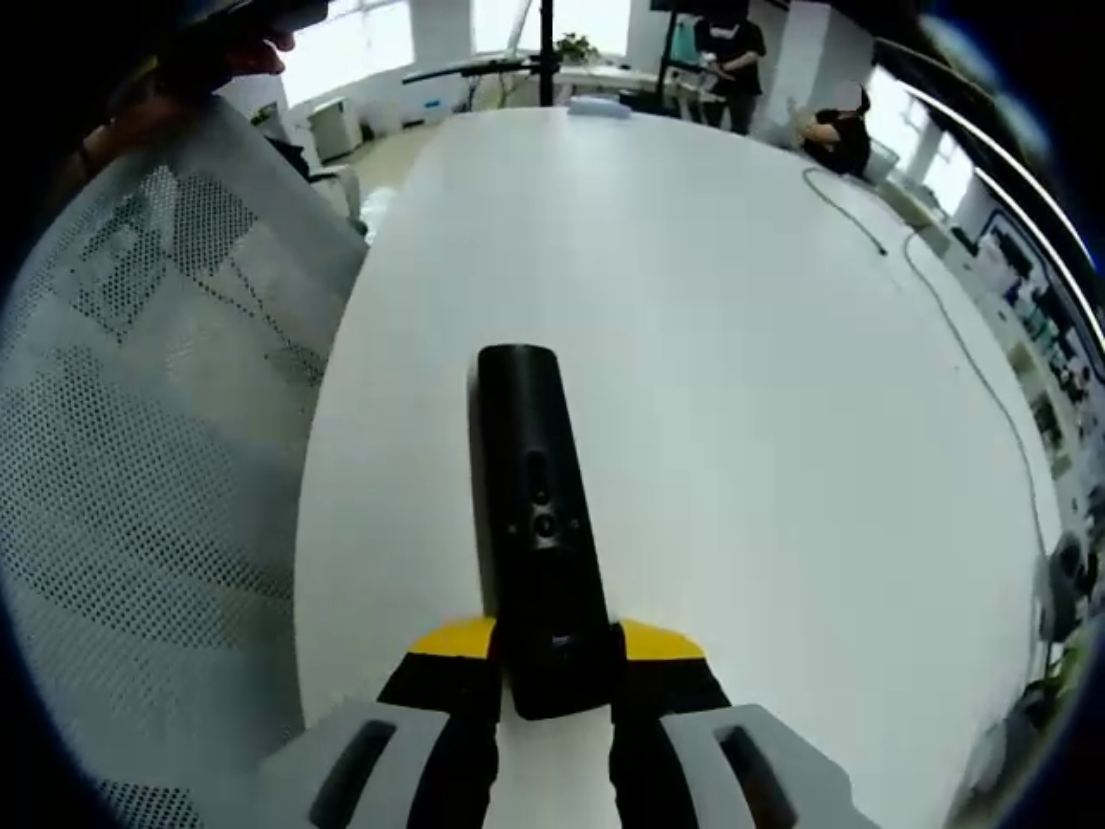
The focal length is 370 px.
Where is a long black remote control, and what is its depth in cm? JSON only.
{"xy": [555, 622], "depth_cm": 10.6}
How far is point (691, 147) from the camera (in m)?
0.38
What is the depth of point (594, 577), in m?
0.12
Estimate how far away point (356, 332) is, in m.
0.18
